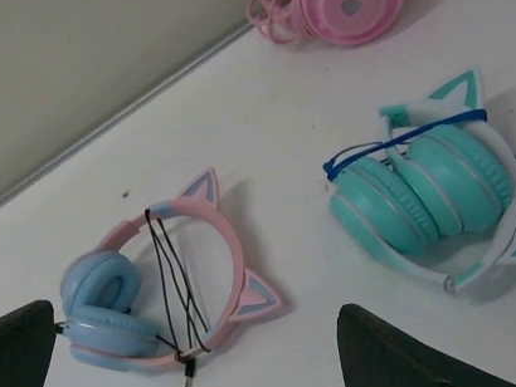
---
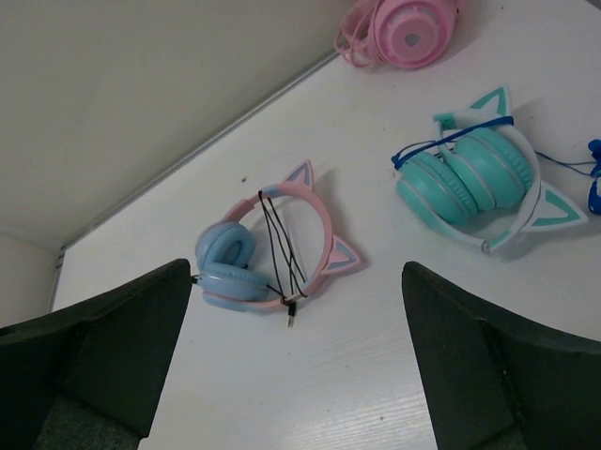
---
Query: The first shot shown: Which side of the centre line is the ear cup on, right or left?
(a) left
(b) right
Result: b
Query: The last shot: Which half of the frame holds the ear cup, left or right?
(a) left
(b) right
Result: b
